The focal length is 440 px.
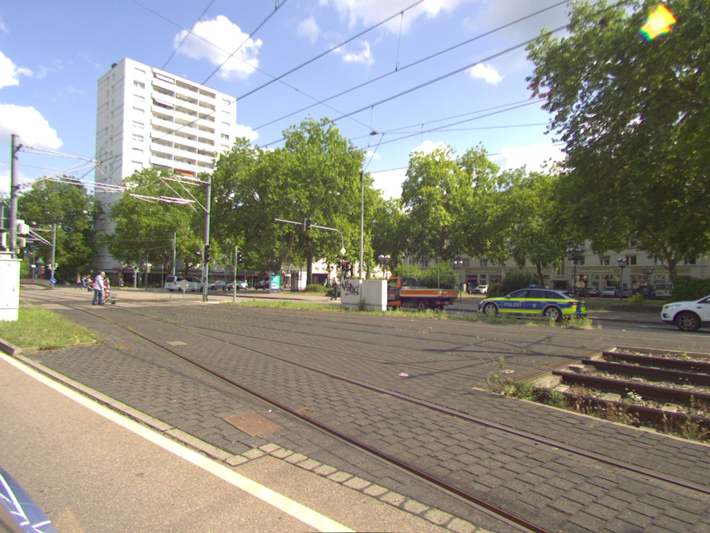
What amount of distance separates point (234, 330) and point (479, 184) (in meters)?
66.2

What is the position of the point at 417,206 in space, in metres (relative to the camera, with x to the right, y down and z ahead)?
(10.10, -9.47, 71.56)

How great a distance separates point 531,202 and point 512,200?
97.3 inches

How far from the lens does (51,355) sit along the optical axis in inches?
319

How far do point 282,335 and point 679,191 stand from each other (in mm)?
29849

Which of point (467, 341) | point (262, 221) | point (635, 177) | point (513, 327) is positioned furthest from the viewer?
point (262, 221)

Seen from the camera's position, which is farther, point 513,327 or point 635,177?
point 635,177

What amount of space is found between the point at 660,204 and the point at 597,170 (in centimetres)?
452

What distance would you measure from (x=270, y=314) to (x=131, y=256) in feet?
220

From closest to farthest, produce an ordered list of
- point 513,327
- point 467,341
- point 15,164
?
point 467,341 → point 513,327 → point 15,164

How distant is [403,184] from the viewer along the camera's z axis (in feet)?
234

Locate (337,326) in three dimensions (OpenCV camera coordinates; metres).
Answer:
(-0.57, 1.86, 14.11)

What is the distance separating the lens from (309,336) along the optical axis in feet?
37.7

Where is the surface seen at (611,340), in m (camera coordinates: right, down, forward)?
(6.66, 1.87, 11.50)

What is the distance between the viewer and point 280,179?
46.2 meters

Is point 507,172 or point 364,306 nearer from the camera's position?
point 364,306

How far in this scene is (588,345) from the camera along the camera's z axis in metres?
9.97

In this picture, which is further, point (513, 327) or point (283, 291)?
point (283, 291)

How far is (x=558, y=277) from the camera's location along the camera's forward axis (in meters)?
78.9

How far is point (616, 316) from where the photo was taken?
23.9m

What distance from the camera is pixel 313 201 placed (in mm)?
50234

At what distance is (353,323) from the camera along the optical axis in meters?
15.1

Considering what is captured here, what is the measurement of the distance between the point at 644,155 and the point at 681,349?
55.0ft
